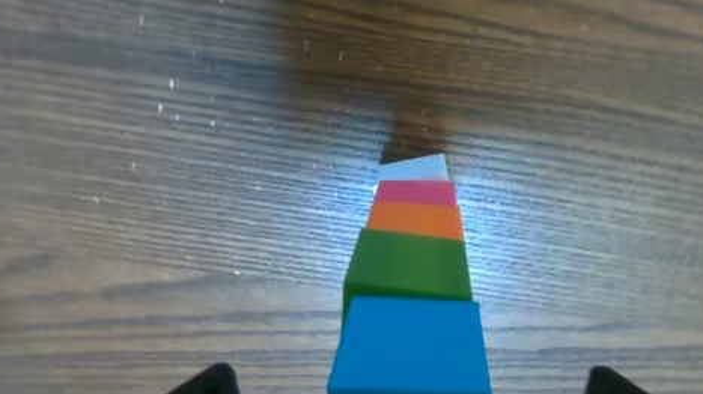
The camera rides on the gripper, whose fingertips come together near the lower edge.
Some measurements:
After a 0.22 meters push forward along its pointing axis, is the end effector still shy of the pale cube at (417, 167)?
No
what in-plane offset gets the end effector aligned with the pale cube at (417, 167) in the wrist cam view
0.002 meters right, then 0.009 meters up
